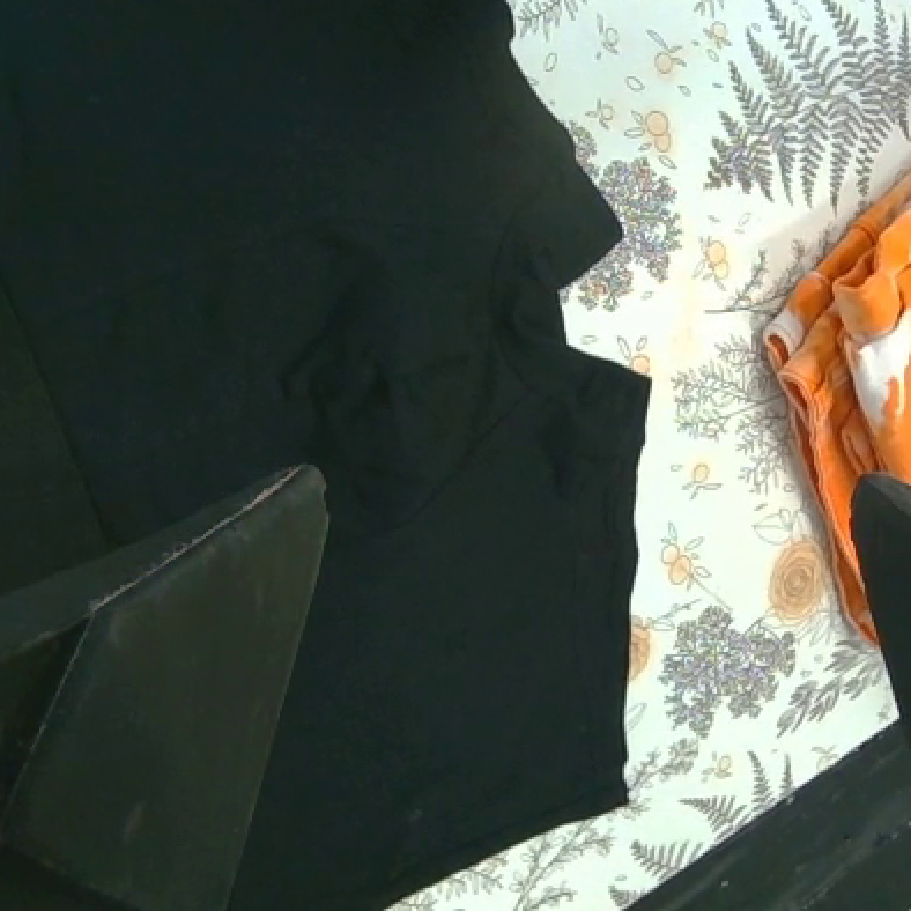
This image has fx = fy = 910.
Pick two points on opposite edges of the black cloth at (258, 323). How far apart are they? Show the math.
True span: about 18.4 cm
Endpoints: (55, 413), (586, 178)
Span in pixels = sqrt((586 - 55)^2 + (413 - 178)^2) = 581 px
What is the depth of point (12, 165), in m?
0.23
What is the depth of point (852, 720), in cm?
47.0
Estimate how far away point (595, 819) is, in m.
0.37
